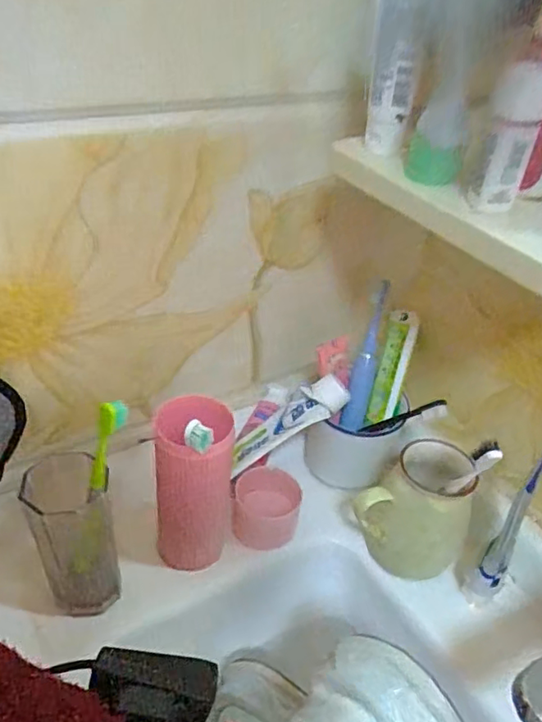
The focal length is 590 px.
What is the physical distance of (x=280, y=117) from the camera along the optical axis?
19.67 inches

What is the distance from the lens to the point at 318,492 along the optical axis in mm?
611

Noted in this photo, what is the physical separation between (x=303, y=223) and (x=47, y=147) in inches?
10.21

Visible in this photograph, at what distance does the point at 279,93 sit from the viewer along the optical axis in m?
0.48

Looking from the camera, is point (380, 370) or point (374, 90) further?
point (380, 370)

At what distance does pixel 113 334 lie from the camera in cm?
52.4

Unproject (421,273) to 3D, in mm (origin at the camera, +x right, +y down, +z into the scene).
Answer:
(151, -88, 599)

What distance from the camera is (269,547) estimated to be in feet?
1.80

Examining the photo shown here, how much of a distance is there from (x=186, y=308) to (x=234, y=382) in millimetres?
134

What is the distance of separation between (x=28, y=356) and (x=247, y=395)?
0.26 metres

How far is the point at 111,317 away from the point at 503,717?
1.528ft

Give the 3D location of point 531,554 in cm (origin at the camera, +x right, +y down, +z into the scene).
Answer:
(23.6, 17.6, 52.5)

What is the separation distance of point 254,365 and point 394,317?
0.16 m

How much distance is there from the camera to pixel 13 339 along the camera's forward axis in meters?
0.47

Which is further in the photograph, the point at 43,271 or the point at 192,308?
the point at 192,308

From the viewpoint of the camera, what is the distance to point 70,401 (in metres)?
0.53

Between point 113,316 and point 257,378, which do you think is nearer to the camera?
point 113,316

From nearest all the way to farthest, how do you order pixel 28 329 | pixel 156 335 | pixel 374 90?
pixel 374 90
pixel 28 329
pixel 156 335

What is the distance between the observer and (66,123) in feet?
1.33

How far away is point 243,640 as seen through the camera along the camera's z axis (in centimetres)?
53.9

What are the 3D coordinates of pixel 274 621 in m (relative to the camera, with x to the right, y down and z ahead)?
(0.003, 0.248, 0.546)

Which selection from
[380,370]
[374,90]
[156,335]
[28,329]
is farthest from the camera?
[380,370]

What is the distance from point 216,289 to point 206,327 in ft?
0.14
